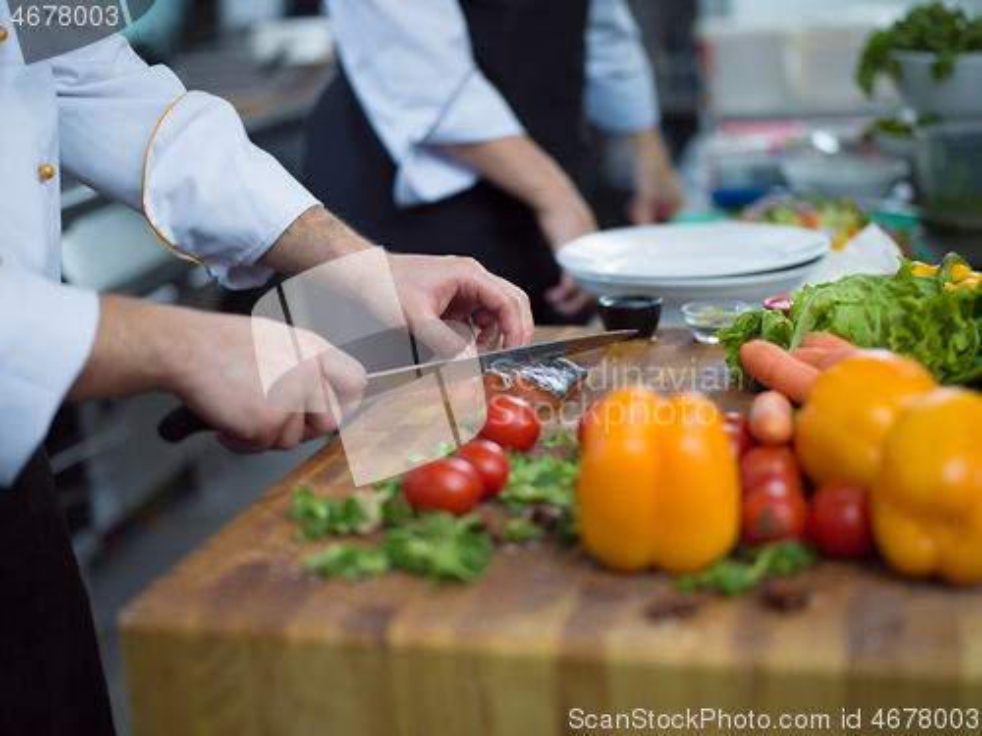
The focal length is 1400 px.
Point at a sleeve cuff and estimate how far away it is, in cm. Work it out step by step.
Location: (217, 191)
Opposite edges: (171, 106), (264, 281)
Apparent span = √((264 − 171)² + (281 − 106)²) = 198 px
Real span ≈ 14.7 cm
Distance = focal length × real span ÷ apparent span = 1400 × 14.7 ÷ 198 = 103.9 cm
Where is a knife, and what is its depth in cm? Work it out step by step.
Location: (413, 373)
Opposite edges: (158, 428), (633, 330)
Apparent span = √((633 − 158)² + (428 − 330)²) = 485 px
Real span ≈ 32.3 cm
Distance = focal length × real span ÷ apparent span = 1400 × 32.3 ÷ 485 = 93.2 cm
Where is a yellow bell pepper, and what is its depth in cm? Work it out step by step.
Location: (658, 483)
Opposite edges: (643, 391), (670, 572)
Apparent span = √((670 − 643)² + (572 − 391)²) = 183 px
Real span ≈ 9.8 cm
Distance = focal length × real span ÷ apparent span = 1400 × 9.8 ÷ 183 = 75.0 cm
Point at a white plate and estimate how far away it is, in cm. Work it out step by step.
Location: (692, 250)
Opposite edges: (558, 256), (829, 244)
Apparent span = √((829 − 558)² + (256 − 244)²) = 271 px
Real span ≈ 25.3 cm
Distance = focal length × real span ÷ apparent span = 1400 × 25.3 ÷ 271 = 130.7 cm
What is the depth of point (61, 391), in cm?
80.6
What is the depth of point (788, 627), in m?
0.718
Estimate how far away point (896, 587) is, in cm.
74.3
